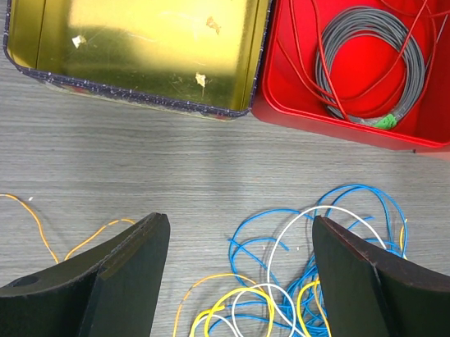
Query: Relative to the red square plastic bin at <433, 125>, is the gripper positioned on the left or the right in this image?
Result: left
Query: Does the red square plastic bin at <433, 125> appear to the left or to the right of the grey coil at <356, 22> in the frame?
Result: right
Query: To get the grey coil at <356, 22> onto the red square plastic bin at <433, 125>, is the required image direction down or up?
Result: down
